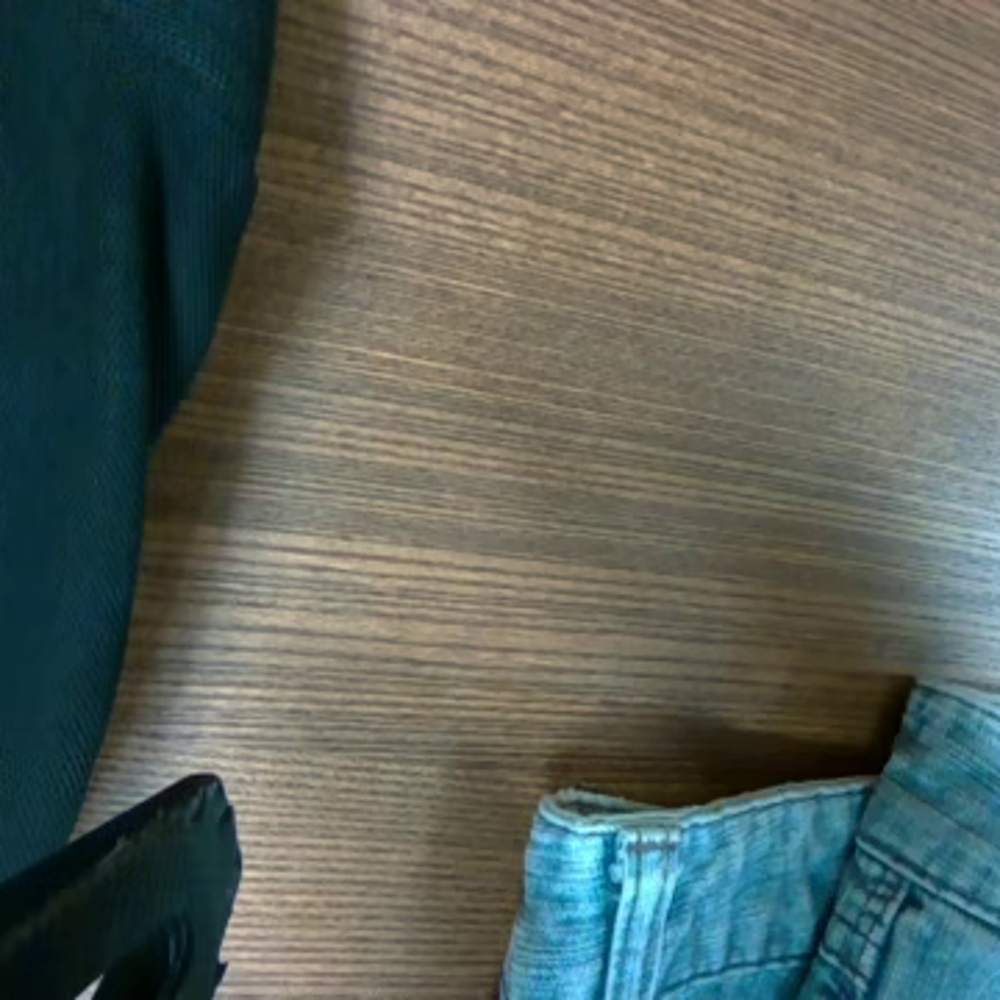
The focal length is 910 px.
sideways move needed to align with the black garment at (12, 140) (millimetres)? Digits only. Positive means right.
-80

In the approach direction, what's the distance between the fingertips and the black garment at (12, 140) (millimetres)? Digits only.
54

